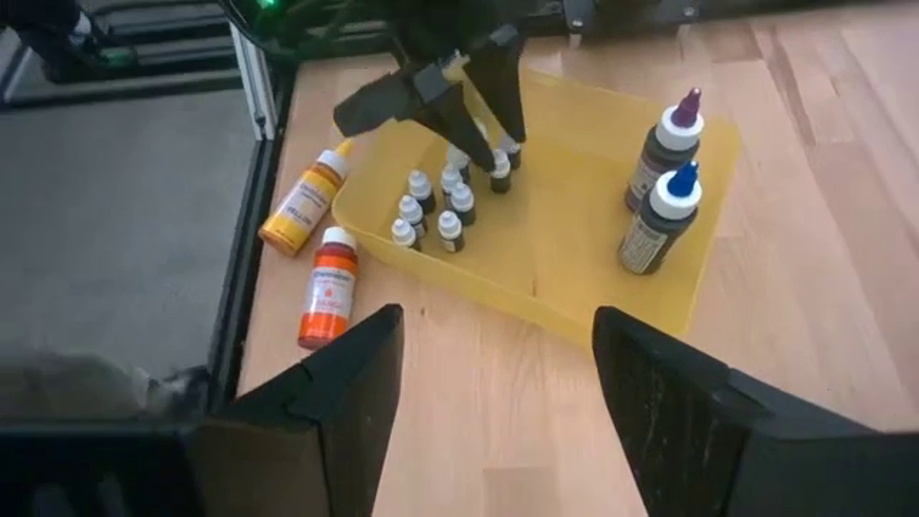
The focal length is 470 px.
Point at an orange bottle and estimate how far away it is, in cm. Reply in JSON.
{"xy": [329, 293], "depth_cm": 34.5}
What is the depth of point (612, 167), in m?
0.40
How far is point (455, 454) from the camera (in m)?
0.32
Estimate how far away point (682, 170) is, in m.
0.27
